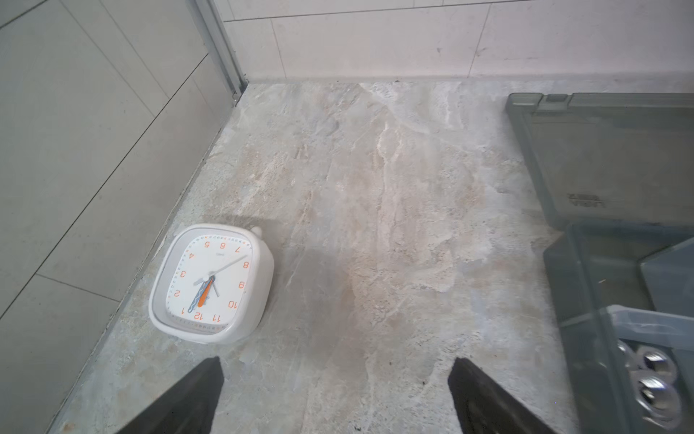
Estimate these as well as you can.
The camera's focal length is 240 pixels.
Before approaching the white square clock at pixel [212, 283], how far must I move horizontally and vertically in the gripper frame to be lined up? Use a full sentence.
The alignment correction needed for the white square clock at pixel [212, 283] in gripper coordinates is 103 millimeters to the left and 43 millimeters down.
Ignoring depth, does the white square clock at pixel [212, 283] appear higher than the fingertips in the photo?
Yes.
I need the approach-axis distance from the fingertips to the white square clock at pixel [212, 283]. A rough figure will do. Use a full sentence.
Along where the gripper points, the separation between its tips and the white square clock at pixel [212, 283] is 106 millimeters.
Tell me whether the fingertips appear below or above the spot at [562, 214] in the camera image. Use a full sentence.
The fingertips appear below the spot at [562, 214] in the camera image.
